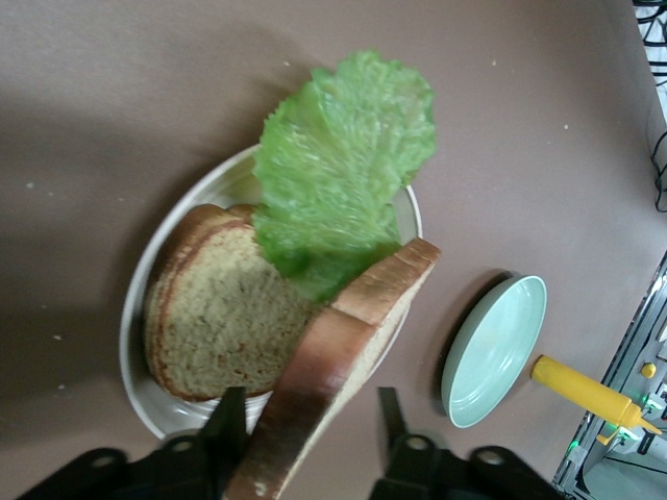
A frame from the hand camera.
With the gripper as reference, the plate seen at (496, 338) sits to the right.
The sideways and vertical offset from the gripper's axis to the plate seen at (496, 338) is 21.1 centimeters right and 7.4 centimeters down.
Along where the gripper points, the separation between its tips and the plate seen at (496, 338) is 34.0 centimeters.
